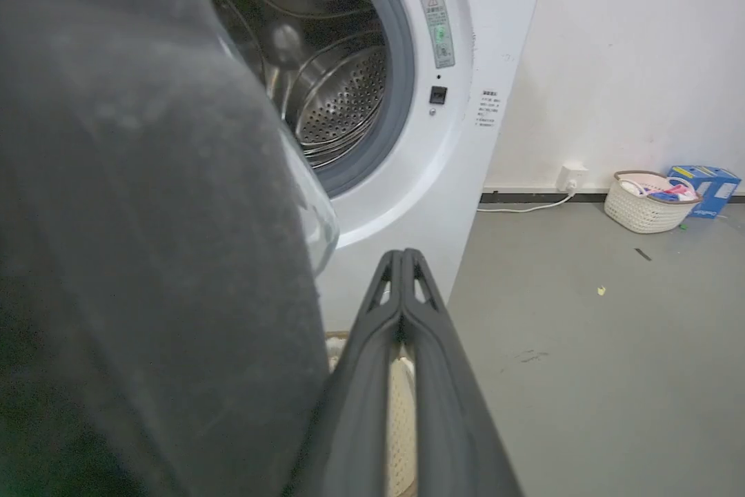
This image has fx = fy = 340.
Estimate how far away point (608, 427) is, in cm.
61.2
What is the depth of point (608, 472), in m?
0.546
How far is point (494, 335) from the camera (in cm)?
75.4
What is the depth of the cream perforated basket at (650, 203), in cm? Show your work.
Physical size ≈ 31.8 cm
Opposite edges: (608, 194), (689, 212)
Size in the image = sqrt((689 - 608)^2 + (212 - 194)^2) = 83 px
Distance = focal length * physical size / size in the image = 340 * 31.8 / 83 = 130.3 cm
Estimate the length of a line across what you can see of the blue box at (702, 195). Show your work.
Physical size ≈ 21.4 cm
Opposite edges: (700, 216), (705, 166)
Size in the image = sqrt((705 - 700)^2 + (216 - 166)^2) = 50 px
